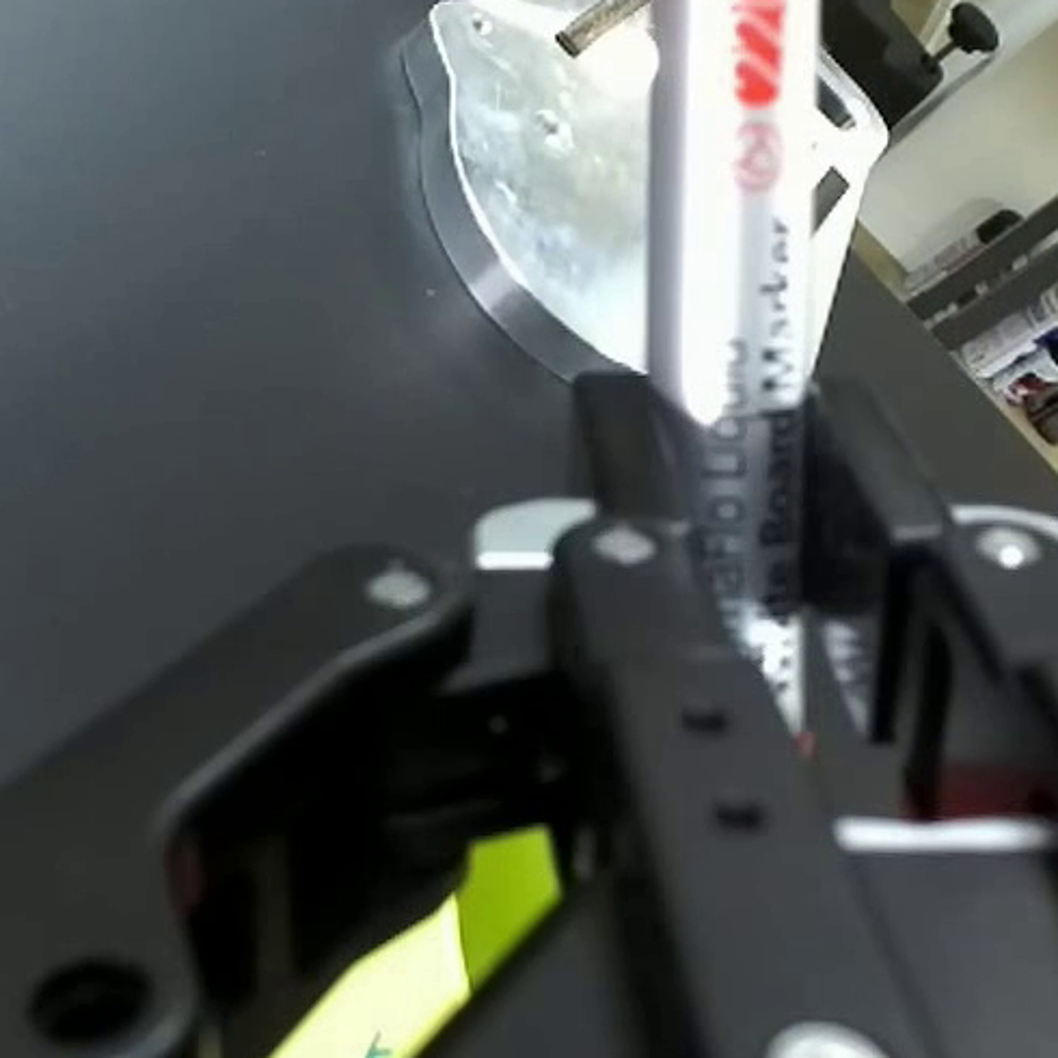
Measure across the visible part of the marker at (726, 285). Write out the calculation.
Actual span ≈ 1.6 cm
Opposite edges: (649, 284), (809, 287)
Apparent span = √((809 − 649)² + (287 − 284)²) = 160 px
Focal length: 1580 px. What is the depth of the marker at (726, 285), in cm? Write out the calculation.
Depth = focal length × actual span ÷ apparent span = 1580 × 1.6 ÷ 160 = 15.8 cm
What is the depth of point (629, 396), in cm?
16.0
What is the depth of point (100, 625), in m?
0.37
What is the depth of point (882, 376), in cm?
63.4
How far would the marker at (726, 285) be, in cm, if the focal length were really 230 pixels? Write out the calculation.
Depth = focal length × actual span ÷ apparent span = 230 × 1.6 ÷ 160 = 2.3 cm
